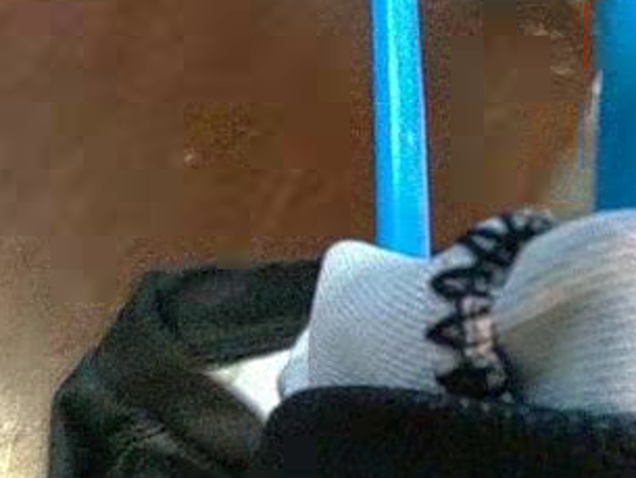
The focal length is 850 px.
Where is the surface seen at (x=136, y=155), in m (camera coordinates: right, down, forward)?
(-0.053, -0.024, 0.247)

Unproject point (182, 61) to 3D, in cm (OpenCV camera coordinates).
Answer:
(-4.2, -5.4, 26.2)

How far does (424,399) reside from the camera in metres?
0.066

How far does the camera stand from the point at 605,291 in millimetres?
64

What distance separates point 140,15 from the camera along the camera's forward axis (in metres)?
0.260

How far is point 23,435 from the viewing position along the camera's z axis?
0.704ft

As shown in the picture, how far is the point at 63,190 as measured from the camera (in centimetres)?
23.6

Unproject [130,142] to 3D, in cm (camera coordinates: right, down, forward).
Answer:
(-5.5, -2.8, 24.8)

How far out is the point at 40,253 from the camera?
229mm

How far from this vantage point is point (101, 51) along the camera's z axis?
0.252 meters

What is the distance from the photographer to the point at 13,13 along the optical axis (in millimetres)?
244

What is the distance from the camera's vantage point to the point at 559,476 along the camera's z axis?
0.060 meters

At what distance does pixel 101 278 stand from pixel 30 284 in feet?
0.062
